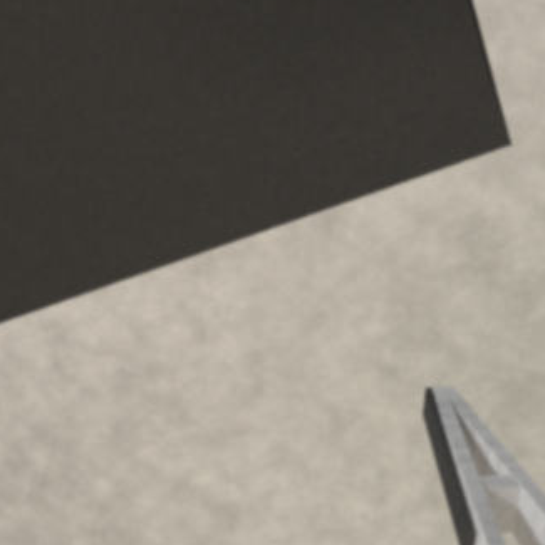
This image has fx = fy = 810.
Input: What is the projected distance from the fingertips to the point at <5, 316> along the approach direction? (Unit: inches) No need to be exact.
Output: approximately 8 in
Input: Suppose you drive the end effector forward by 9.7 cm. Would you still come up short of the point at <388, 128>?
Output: yes
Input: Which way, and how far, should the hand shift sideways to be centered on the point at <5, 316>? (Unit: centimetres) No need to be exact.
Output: 10 cm to the left
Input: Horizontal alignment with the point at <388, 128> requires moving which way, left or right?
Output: right
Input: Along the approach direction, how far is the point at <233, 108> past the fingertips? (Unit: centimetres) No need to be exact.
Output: approximately 19 cm
